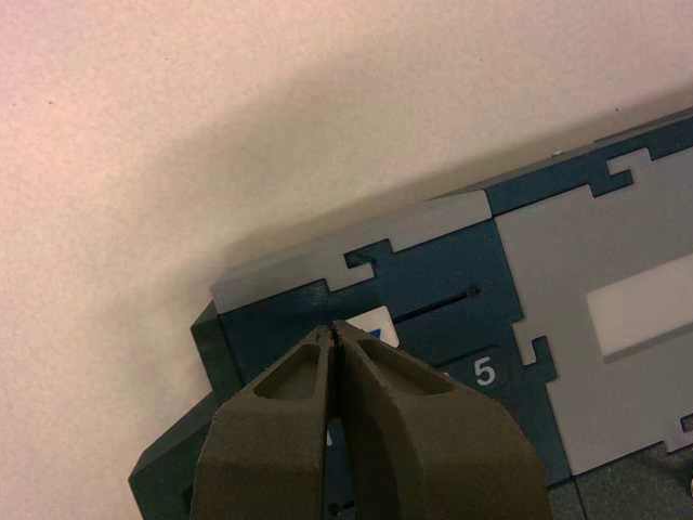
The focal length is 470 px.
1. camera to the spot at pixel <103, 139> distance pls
22.1cm.
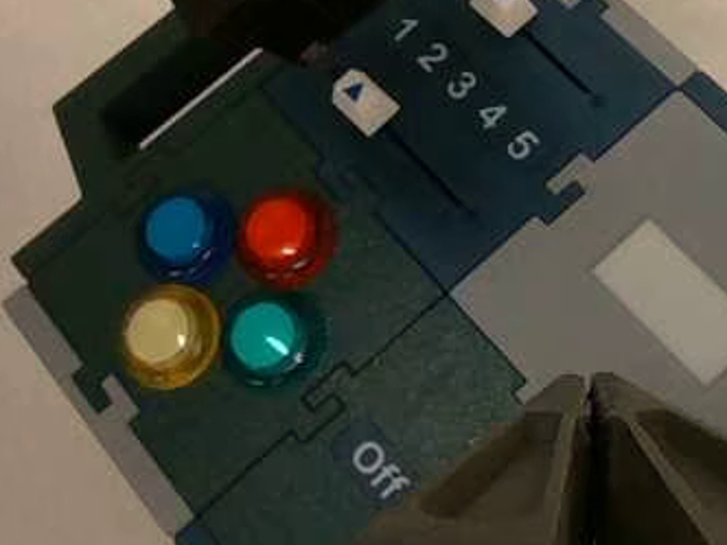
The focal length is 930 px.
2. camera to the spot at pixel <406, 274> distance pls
29.3cm.
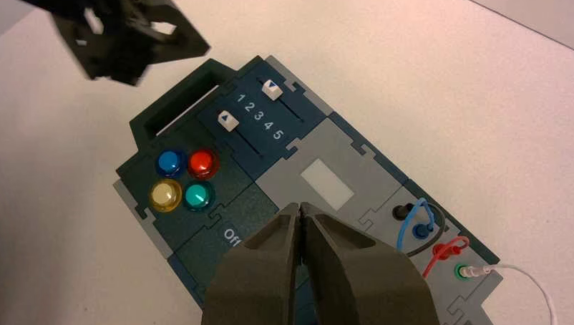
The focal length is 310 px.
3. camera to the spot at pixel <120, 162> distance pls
40.8cm.
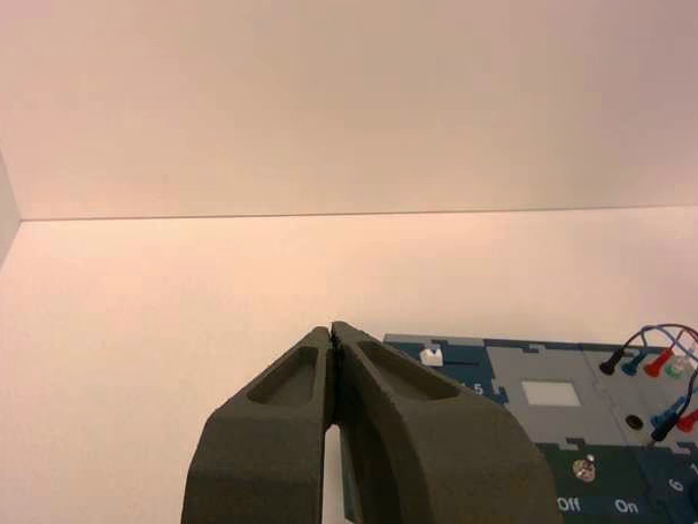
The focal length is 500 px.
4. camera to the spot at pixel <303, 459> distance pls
7.2cm.
